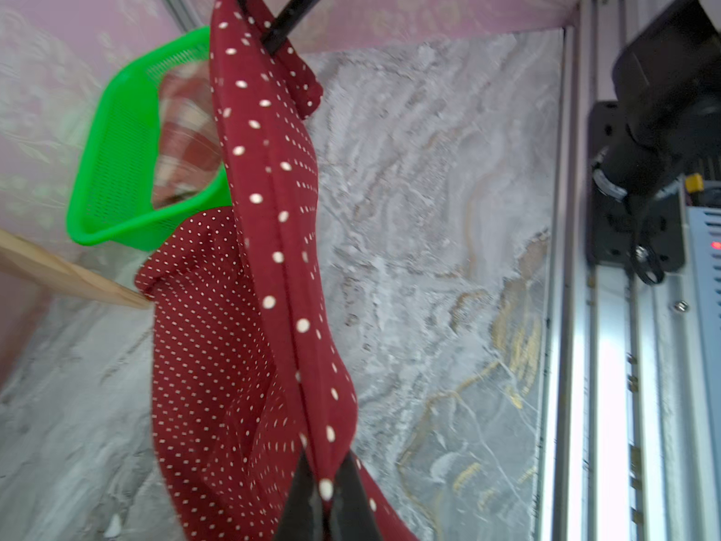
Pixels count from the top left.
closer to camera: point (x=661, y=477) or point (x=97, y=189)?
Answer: point (x=661, y=477)
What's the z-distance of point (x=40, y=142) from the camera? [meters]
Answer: about 0.434 meters
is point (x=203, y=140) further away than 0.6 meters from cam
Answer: no
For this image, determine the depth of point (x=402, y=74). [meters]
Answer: about 0.507 meters
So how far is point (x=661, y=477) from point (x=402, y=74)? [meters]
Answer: about 0.531 meters
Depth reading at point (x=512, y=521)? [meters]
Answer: about 0.270 meters
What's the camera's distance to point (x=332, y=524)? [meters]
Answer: about 0.063 meters
